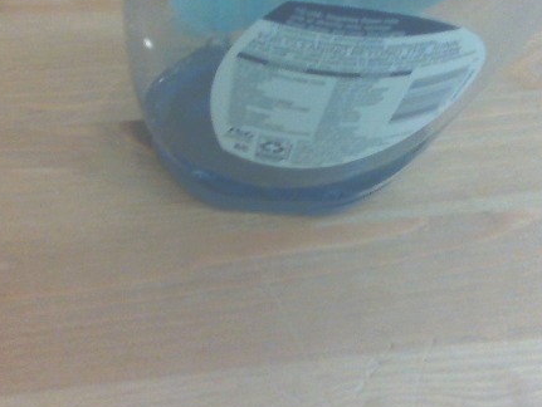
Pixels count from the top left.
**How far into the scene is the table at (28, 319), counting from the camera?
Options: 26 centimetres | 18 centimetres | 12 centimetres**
26 centimetres

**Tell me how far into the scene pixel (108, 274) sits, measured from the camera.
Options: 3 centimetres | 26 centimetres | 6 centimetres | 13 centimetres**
26 centimetres

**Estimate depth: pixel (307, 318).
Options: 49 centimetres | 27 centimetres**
27 centimetres

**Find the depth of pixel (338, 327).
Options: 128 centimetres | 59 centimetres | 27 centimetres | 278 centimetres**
27 centimetres

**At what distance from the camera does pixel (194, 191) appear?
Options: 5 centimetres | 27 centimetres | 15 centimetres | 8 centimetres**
27 centimetres

